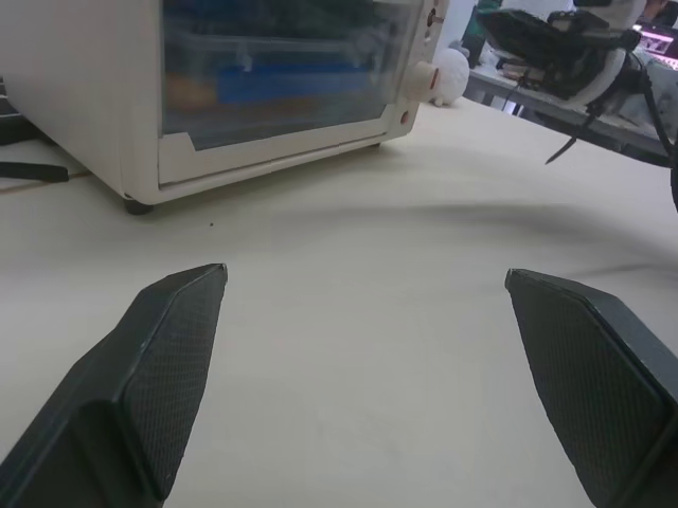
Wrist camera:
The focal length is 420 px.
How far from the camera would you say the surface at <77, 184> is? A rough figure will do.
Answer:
The camera is 0.27 meters from the surface at <77, 184>.
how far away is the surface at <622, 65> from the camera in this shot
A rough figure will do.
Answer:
Depth: 0.32 meters.
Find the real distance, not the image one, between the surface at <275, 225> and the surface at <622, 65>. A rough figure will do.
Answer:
Around 0.30 meters.
